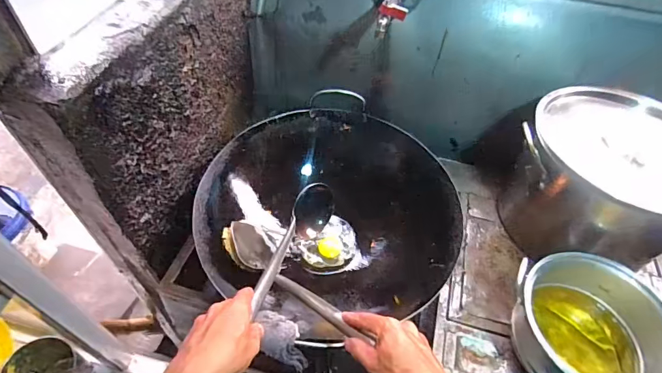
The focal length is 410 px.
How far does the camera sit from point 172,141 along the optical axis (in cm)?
71.2

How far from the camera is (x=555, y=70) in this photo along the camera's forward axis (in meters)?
0.880

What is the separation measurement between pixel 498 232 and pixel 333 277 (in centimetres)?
35.7

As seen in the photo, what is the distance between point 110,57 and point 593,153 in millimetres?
759

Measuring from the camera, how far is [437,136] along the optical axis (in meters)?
0.973

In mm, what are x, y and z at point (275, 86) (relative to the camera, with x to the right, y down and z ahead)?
(-129, -234, 952)

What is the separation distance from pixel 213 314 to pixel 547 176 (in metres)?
0.580

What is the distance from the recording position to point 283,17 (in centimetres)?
87.6

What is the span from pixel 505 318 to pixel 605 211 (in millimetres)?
244

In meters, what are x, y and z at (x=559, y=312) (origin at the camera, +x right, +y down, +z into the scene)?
(0.396, 0.218, 0.707)

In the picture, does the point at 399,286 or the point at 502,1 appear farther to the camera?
the point at 502,1

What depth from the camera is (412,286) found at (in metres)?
0.697

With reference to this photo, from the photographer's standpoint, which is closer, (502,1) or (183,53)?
(183,53)

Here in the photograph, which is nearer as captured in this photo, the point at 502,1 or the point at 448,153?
the point at 502,1

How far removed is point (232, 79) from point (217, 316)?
1.925ft

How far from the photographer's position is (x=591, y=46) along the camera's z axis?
849mm

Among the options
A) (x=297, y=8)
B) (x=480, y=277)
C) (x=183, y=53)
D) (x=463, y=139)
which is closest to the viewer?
(x=183, y=53)

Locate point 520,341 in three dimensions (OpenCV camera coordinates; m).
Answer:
(0.300, 0.246, 0.648)

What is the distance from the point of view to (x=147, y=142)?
0.641 meters

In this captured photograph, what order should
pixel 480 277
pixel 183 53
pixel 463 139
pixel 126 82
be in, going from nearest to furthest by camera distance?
1. pixel 126 82
2. pixel 183 53
3. pixel 480 277
4. pixel 463 139

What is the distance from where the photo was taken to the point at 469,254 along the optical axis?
2.620ft

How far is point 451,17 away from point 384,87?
197mm

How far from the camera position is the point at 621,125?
0.707 metres
